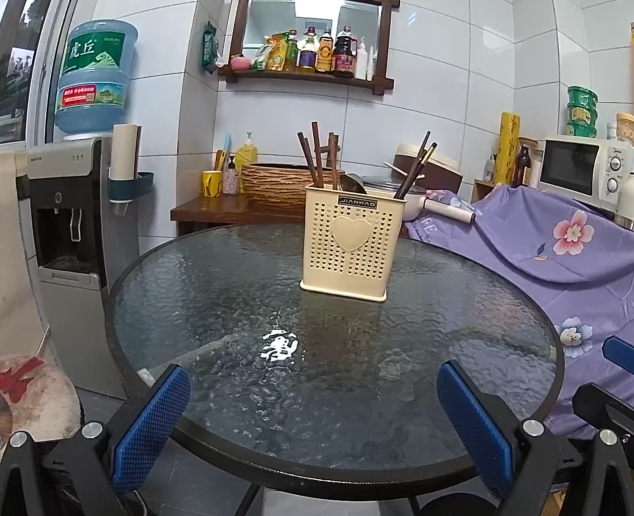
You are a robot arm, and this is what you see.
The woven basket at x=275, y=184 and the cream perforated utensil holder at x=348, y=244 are 60.9 cm apart.
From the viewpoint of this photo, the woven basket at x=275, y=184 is 97.6 cm away.
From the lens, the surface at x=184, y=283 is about 45.1 cm away.
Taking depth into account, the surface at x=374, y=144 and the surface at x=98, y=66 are 117.2 cm apart.
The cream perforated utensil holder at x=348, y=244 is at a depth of 43.7 cm.
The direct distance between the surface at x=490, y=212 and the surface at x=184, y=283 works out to 111.0 cm.
